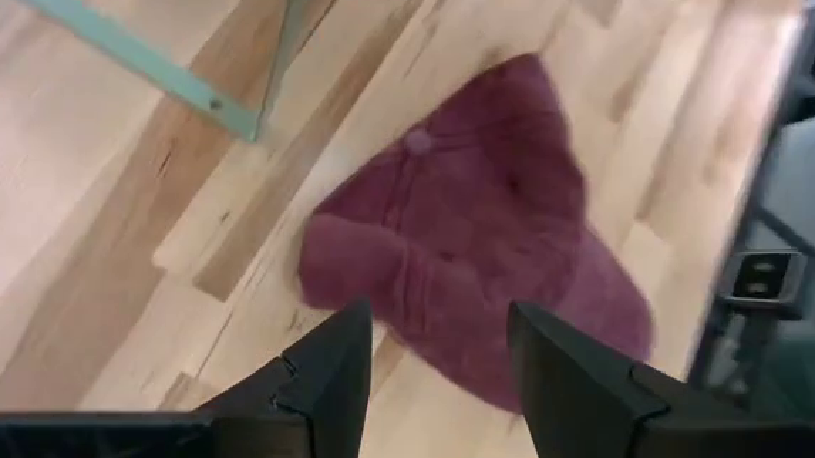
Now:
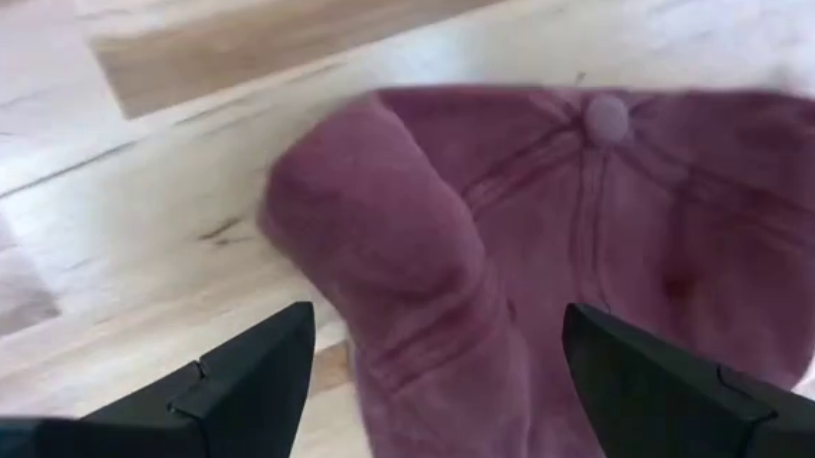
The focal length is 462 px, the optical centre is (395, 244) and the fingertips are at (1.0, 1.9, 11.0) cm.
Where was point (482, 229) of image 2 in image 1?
[405, 232]
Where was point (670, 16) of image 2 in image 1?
[412, 74]
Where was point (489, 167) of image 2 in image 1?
[386, 204]
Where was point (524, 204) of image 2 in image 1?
[415, 205]
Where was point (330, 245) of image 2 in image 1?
[342, 284]
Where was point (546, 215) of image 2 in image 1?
[429, 202]
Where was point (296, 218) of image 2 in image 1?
[321, 284]
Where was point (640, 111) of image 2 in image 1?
[430, 127]
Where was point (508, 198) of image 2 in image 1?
[405, 209]
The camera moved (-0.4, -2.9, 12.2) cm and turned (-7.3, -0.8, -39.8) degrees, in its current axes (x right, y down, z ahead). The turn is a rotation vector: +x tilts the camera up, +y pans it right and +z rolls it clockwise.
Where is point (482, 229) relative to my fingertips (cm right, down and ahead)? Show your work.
In image 1: (405, 232)
Lens distortion: small
With the camera's turn undone = (405, 232) rotated by (7.3, 0.8, 39.8) degrees = (436, 189)
Shift in x = 436 - 482 = -46 px
Pixels from centre = 436 - 395 = 41 px
Depth = (focal length · move right - pixels from centre · move ahead) / shift = (462 · (-0.4) - 41 · 12.2) / (-46) = (-184.8 - 500.2) / (-46) = -685 / (-46) = 14.9 cm
Right of the camera = (x - centre x) · depth / focal length = (482 - 395) · 14.9 / 462 = 2.8 cm
Down from the camera = (y - centre y) · depth / focal length = (229 - 244) · 14.9 / 462 = -0.5 cm
From the fingertips = (right, down, depth) - fingertips = (2.8, -0.5, 14.9) - (1.0, 1.9, 11.0) = (1.8, -2.4, 3.9) cm
Between the fingers? no
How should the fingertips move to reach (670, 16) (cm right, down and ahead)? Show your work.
In image 1: (412, 74)
Lens distortion: small
With the camera's turn undone = (412, 74) rotated by (7.3, 0.8, 39.8) degrees = (550, 64)
Shift in x = 550 - 670 = -120 px
Pixels from centre = 550 - 395 = 155 px
Depth = (focal length · move right - pixels from centre · move ahead) / shift = (462 · (-0.4) - 155 · 12.2) / (-120) = (-184.8 - 1891) / (-120) = -2075.8 / (-120) = 17.3 cm
Right of the camera ≈ 10.5 cm
Down from the camera ≈ -8.7 cm
From the fingertips = (right, down, depth) - fingertips = (10.5, -8.7, 17.3) - (1.0, 1.9, 11.0) = (9.5, -10.6, 6.3) cm
Between the fingers? no
